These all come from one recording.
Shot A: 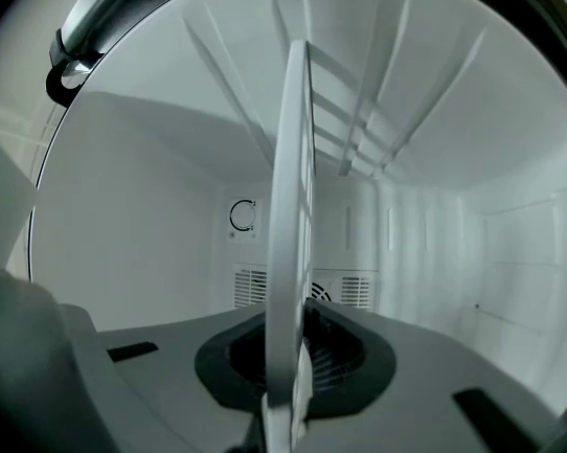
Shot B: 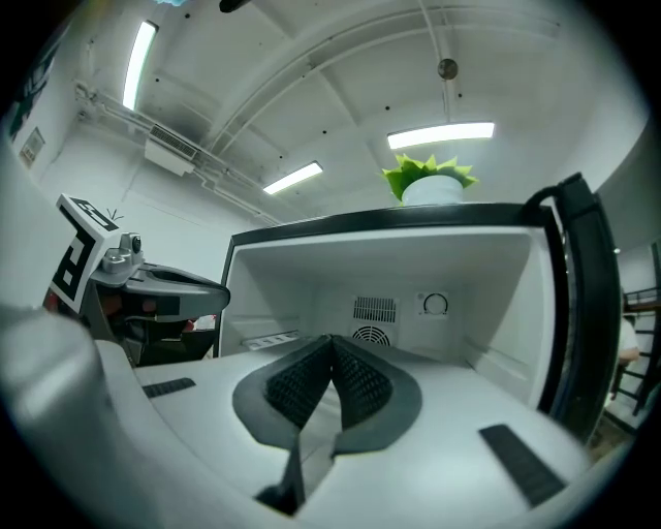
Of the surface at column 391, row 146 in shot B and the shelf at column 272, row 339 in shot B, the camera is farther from the surface at column 391, row 146 in shot B.
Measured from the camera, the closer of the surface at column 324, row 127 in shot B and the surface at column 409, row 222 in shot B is the surface at column 409, row 222 in shot B.
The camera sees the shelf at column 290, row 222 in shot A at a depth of 56 mm.
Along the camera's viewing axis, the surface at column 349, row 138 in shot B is 2235 mm out.
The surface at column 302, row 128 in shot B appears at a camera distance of 2082 mm.
